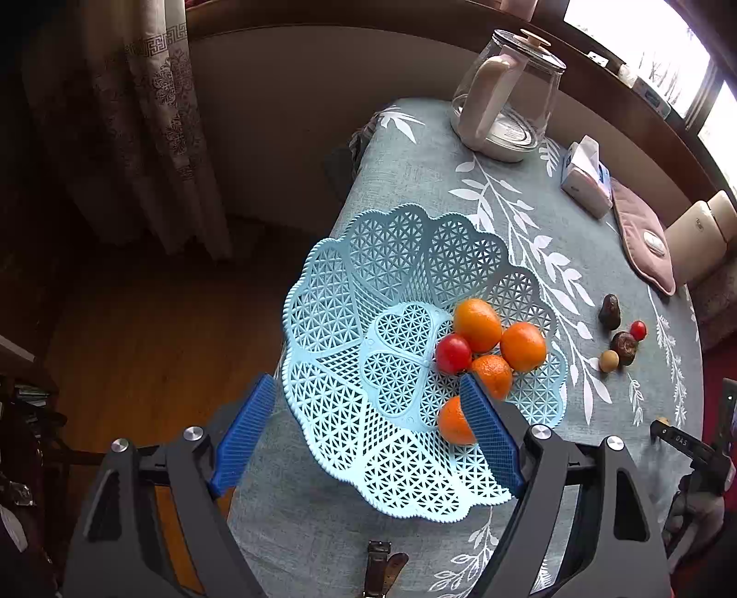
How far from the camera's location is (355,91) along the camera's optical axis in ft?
1.675

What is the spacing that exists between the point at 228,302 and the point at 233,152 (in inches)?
20.92

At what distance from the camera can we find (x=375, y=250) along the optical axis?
0.684 ft

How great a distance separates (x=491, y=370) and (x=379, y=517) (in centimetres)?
13.7

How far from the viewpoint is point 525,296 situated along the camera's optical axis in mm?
217

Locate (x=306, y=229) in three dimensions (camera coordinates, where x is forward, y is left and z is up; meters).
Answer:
(1.049, 0.229, 0.276)

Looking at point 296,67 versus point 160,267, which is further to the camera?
point 160,267

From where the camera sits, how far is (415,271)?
0.230 m

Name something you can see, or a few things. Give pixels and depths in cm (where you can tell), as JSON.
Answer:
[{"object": "white tissue pack", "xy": [587, 177], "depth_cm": 30.6}, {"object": "pink padded pouch", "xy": [643, 238]}, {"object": "cream handle", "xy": [505, 93], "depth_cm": 24.6}]

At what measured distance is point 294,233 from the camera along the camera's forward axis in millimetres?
1091

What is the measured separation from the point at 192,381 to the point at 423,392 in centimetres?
91.6

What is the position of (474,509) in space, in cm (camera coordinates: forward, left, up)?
(17.1, -8.8, -16.8)

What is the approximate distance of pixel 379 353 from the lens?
0.207 metres

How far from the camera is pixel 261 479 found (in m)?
0.173

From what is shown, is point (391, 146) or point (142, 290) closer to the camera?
point (391, 146)

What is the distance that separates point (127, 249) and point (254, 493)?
1418mm

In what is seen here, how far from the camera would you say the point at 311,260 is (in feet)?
0.539

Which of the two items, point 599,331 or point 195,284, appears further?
point 195,284
